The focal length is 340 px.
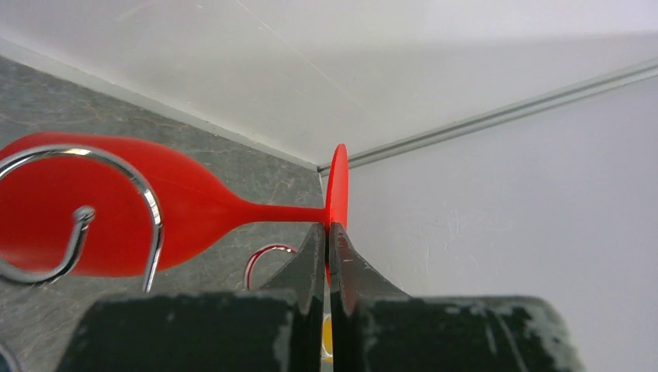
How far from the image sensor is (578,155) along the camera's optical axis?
2.218 feet

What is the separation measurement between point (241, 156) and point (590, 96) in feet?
2.38

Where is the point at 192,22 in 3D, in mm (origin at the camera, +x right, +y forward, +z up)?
(-175, 411, 203)

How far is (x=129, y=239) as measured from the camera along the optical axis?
15.6 centimetres

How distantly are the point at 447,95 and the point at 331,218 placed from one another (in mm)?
607

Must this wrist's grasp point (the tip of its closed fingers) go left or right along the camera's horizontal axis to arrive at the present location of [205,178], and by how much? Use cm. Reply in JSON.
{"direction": "left", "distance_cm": 6.2}

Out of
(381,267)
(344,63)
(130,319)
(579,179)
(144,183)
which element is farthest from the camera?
(381,267)

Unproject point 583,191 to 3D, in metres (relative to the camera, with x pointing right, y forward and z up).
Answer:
(0.498, 0.662, -0.009)

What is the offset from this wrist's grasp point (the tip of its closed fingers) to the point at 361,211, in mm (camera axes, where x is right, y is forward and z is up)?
(76, 754, -48)

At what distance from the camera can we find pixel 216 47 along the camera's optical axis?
1.499 ft

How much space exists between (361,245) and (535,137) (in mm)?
478

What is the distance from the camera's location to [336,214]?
153 mm

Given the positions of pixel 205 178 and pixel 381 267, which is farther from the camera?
pixel 381 267

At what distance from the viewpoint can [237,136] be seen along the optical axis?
0.68 metres

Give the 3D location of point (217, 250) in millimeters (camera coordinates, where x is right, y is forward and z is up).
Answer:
(-198, 567, -108)

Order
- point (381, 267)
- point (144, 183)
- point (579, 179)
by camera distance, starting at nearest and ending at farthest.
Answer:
point (144, 183)
point (579, 179)
point (381, 267)

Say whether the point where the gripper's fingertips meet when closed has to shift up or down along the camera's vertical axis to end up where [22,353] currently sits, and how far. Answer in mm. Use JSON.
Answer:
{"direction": "down", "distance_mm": 148}

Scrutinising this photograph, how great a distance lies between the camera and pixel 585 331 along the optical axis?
24.49 inches

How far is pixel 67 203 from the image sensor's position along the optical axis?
0.15 metres

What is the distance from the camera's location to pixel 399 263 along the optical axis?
2.710ft

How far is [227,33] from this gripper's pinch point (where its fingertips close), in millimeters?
385

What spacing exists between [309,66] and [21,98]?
362 millimetres

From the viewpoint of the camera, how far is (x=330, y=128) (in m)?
0.74

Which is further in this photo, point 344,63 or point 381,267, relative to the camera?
point 381,267

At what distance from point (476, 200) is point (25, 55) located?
2.634ft

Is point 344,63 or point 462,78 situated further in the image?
point 462,78

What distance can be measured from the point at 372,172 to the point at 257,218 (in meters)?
0.76
